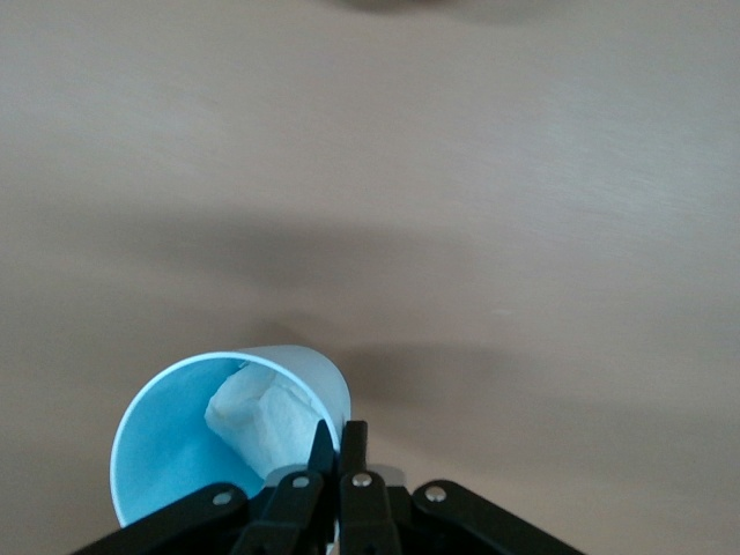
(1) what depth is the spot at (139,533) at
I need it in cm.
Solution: 9.6
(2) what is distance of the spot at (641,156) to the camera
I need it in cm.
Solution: 22.3
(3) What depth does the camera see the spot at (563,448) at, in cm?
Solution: 25.3
